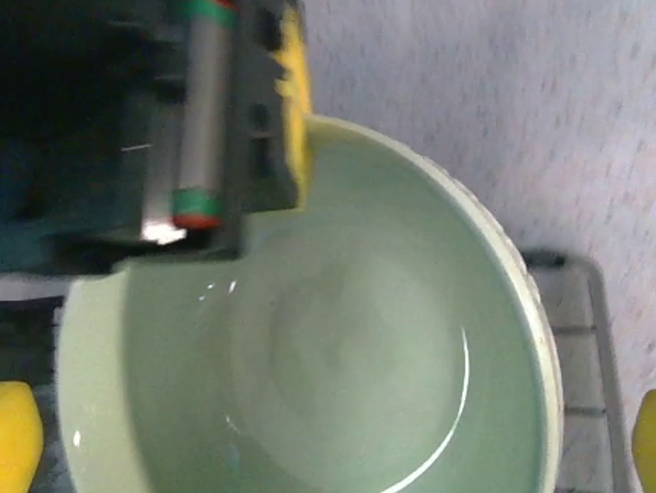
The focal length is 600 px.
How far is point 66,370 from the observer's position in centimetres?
19.0

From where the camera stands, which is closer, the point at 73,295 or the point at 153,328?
the point at 73,295

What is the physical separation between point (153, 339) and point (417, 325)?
0.093m

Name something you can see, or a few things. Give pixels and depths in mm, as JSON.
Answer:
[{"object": "pale green bowl", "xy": [342, 386], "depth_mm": 217}]

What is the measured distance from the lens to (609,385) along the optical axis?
0.935 ft

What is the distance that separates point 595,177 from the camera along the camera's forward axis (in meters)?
0.289

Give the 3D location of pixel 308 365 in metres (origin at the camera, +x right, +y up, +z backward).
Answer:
(-0.007, -0.044, -0.224)

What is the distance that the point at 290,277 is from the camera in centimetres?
22.3

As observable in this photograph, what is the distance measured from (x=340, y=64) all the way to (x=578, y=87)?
0.143 m

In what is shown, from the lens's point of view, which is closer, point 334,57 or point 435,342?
point 435,342

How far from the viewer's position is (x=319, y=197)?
19.5cm

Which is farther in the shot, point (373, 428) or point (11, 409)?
point (373, 428)

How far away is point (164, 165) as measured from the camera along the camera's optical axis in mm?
90

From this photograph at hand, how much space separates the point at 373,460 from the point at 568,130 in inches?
7.51

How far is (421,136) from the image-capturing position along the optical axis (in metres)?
0.338

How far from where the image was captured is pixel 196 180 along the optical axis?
0.092 m

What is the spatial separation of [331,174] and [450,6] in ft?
0.666

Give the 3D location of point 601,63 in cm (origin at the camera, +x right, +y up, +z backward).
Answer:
(13.6, 9.1, -28.8)
